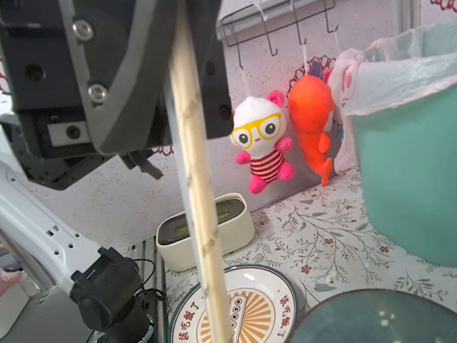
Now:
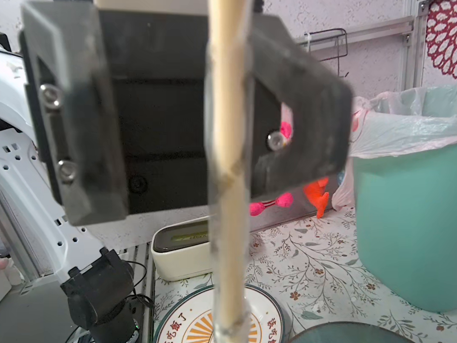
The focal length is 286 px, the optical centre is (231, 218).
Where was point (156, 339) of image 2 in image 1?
[171, 331]
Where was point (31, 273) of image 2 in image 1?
[46, 282]
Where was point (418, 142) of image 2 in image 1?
[418, 87]
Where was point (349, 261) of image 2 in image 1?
[359, 226]
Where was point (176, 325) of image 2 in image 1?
[189, 315]
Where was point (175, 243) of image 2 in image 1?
[180, 233]
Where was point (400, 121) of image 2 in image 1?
[396, 67]
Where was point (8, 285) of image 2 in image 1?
[26, 297]
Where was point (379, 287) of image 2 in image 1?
[393, 249]
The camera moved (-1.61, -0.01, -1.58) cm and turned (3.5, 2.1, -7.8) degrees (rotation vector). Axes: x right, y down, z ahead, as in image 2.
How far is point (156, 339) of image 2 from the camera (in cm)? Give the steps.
Match in image 1: (171, 331)
Lens distortion: small, but non-square pixels can throw off triangulation
Estimated depth ≈ 44.1 cm
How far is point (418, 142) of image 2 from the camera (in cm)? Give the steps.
Match in image 1: (418, 87)
Lens distortion: small, but non-square pixels can throw off triangulation
Estimated depth ≈ 31.5 cm
